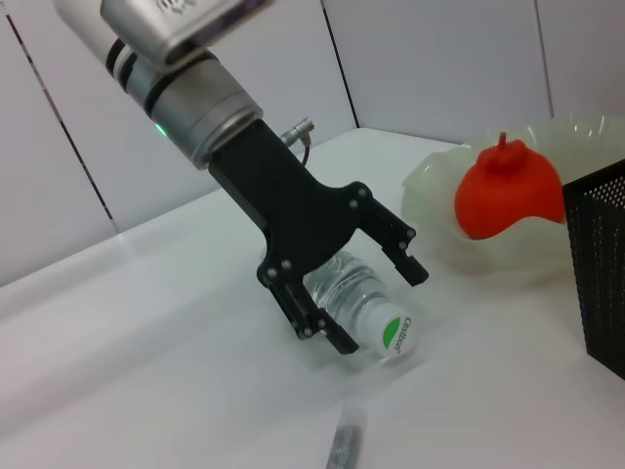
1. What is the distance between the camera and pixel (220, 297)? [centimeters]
about 56.2 centimeters
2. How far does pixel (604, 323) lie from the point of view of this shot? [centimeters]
about 32.0 centimeters
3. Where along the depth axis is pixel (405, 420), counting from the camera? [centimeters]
about 34.7 centimeters
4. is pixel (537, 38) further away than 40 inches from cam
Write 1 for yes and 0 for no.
0
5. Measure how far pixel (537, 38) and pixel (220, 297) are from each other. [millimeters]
about 382 millimeters
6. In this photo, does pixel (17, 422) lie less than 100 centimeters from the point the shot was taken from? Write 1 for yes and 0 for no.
1
